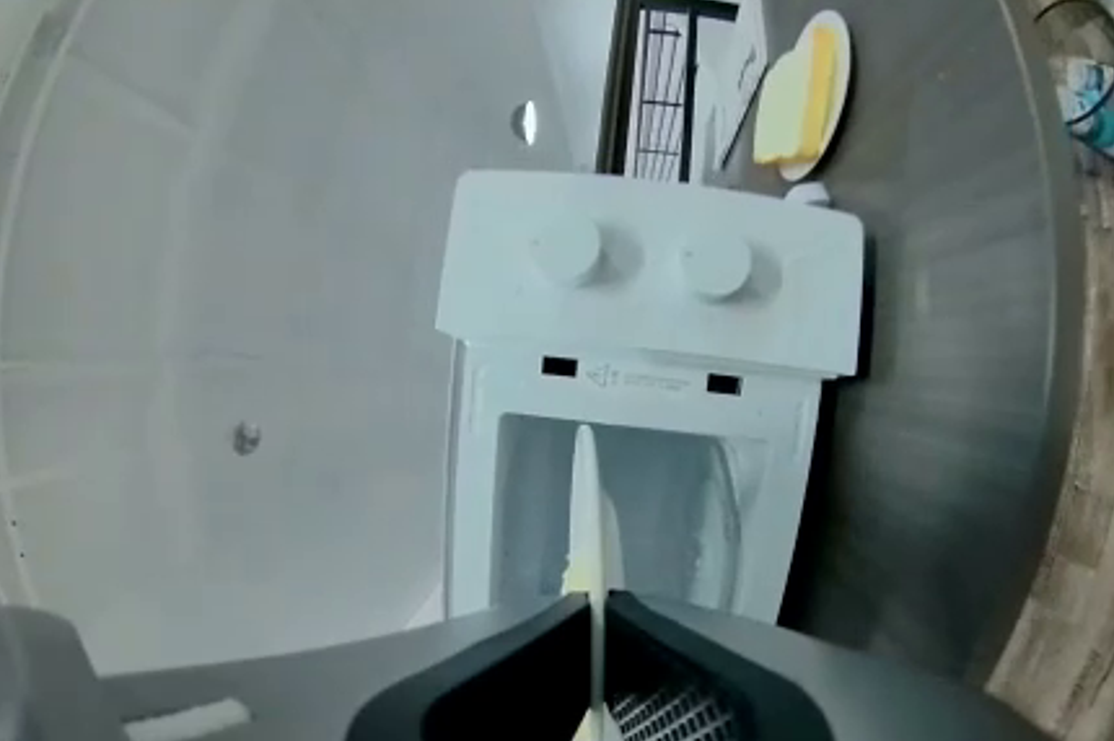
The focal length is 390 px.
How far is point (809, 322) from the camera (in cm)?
20.5
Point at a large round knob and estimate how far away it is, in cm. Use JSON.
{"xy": [716, 262], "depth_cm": 19.4}
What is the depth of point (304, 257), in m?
2.68
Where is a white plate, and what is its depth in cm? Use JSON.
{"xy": [791, 169], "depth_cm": 31.8}
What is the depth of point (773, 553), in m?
0.25
